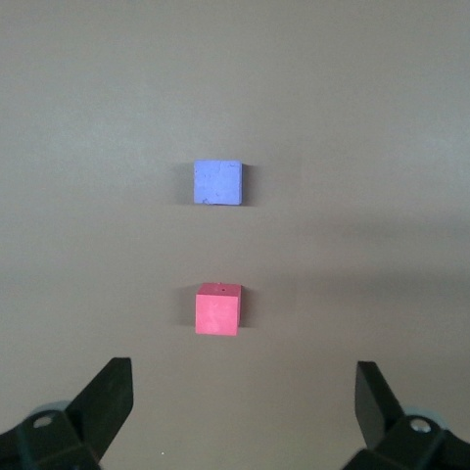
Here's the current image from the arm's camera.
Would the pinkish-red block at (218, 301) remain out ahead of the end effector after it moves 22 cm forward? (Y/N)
Y
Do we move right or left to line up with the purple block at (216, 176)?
Left
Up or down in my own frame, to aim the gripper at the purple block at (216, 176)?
Up
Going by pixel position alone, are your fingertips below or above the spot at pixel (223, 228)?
Below
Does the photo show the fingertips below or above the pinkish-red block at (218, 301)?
Below
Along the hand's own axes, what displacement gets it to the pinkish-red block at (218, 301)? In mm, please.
61 mm to the left, 58 mm down, 370 mm forward
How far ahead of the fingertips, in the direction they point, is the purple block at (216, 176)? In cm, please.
36.0 cm
